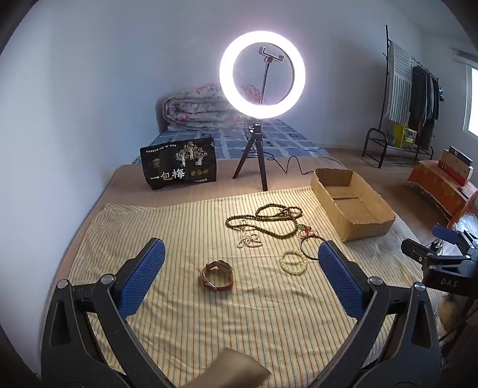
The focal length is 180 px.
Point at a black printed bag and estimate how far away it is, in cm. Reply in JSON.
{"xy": [190, 161], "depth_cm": 55.5}
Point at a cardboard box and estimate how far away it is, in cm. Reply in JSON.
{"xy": [355, 210], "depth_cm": 46.3}
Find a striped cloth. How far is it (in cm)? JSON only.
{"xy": [291, 322], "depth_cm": 23.1}
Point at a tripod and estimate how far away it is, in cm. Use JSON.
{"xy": [256, 131], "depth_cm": 52.8}
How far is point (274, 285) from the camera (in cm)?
29.4
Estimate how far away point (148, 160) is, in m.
0.51
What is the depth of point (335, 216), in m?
0.40
